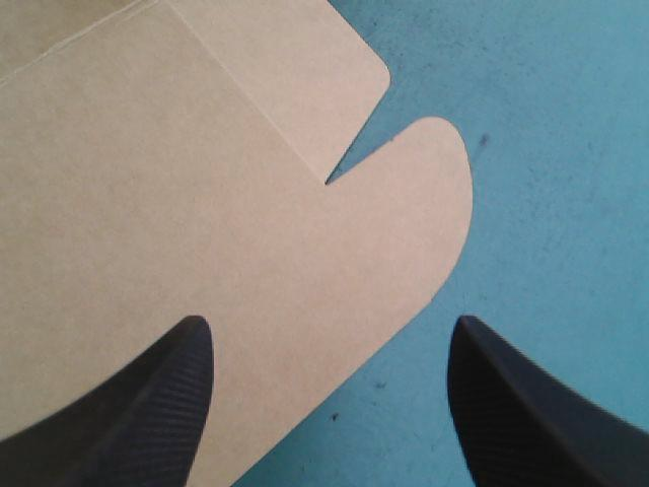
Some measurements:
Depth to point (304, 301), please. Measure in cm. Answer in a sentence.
It's roughly 31.5 cm from the lens.
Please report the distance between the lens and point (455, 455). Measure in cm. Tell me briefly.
30.4 cm or so.
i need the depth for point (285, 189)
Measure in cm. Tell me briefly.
Estimated at 33.4 cm.
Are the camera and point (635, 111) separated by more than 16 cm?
Yes
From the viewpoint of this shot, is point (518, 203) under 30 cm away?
No
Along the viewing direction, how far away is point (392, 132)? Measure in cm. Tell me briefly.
Maybe 35.6 cm.
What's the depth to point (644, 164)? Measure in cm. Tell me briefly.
About 37.7 cm.
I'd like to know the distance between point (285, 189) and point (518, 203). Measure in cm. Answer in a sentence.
My estimate is 16.4 cm.
